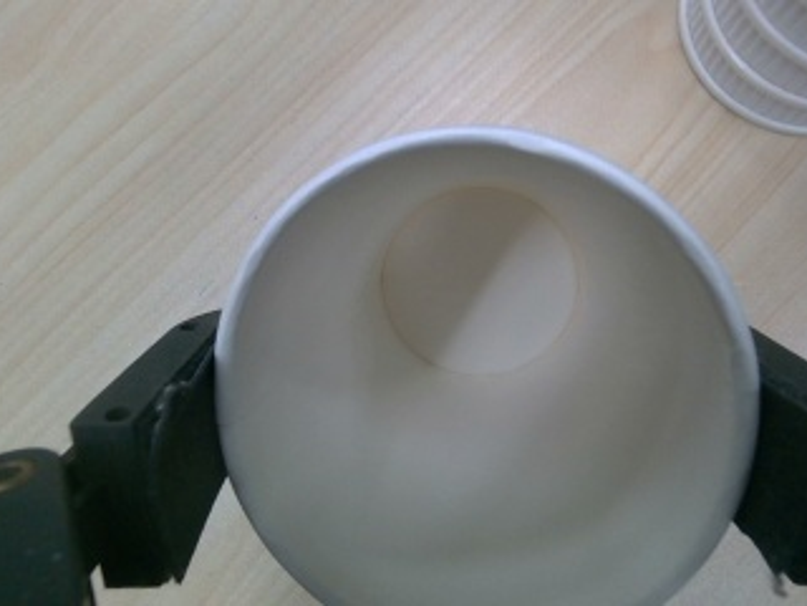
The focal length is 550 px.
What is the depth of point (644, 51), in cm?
18.2
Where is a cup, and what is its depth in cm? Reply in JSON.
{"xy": [487, 367], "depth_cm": 14.0}
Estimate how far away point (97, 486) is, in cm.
6.5
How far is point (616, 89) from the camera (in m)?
0.181
